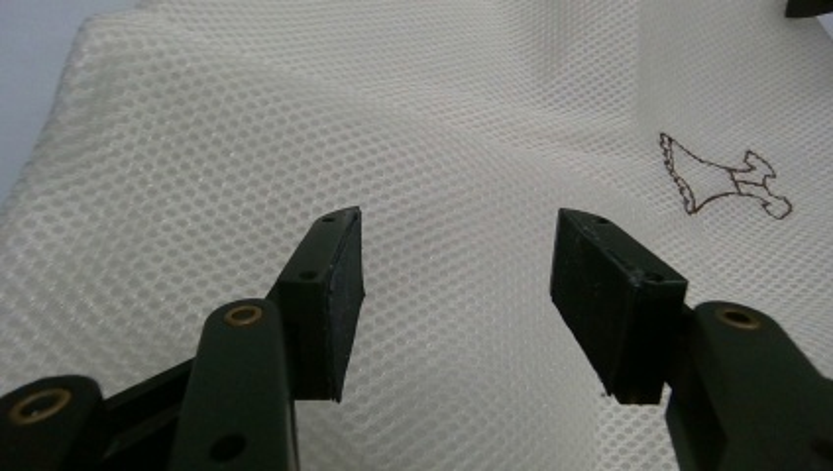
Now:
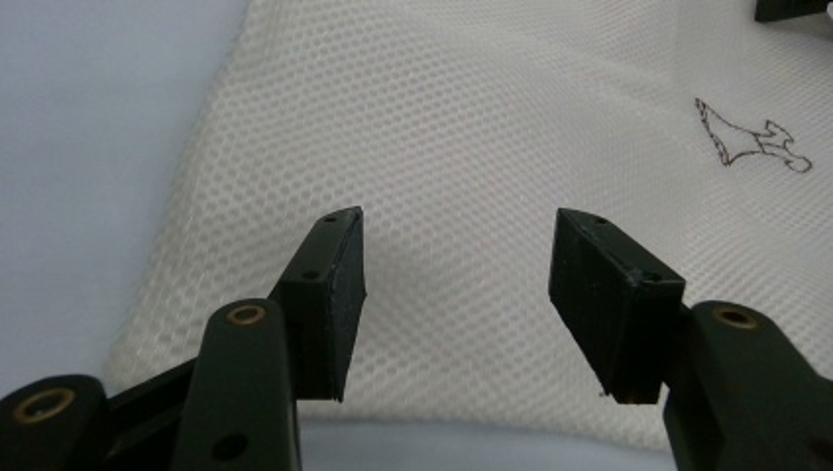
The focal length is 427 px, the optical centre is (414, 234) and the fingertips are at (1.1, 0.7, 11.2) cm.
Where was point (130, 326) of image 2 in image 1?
[109, 332]
